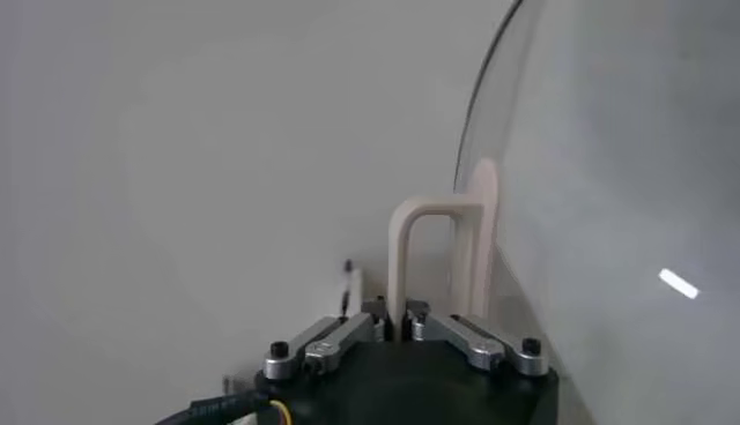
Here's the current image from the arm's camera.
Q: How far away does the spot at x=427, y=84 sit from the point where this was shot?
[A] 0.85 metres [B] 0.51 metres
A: B
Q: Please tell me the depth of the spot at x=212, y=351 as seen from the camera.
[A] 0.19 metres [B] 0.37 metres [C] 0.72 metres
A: C
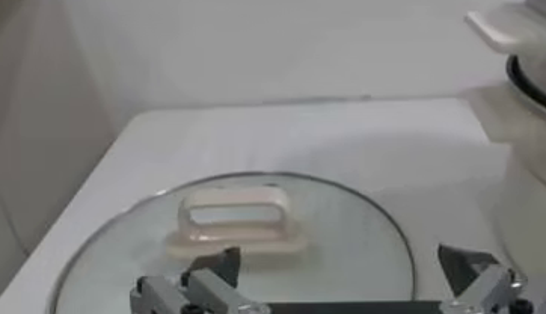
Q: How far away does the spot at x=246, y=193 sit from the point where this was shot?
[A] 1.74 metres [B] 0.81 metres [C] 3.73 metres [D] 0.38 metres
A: D
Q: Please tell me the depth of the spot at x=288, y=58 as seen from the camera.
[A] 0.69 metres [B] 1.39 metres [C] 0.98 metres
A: A
